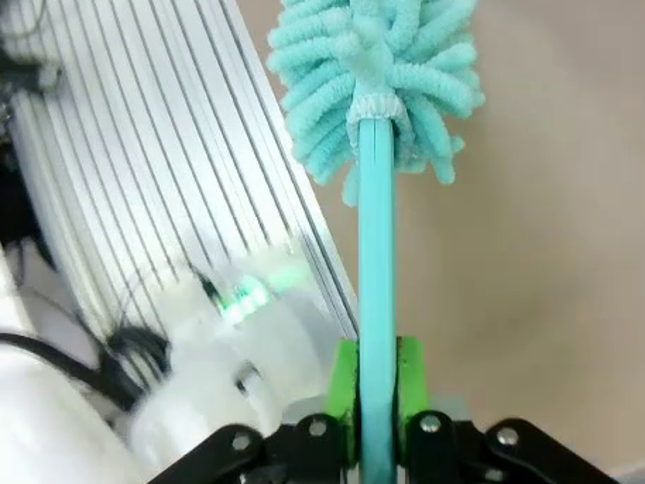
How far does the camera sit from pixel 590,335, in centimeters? roughly 36.1 centimeters
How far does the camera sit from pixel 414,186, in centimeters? roughly 38.0 centimeters
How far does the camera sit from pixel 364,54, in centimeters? roughly 12.8 centimeters
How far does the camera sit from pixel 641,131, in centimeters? roughly 31.2 centimeters
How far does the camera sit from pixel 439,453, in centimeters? roughly 9.4 centimeters
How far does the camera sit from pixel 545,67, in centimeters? roughly 32.5 centimeters
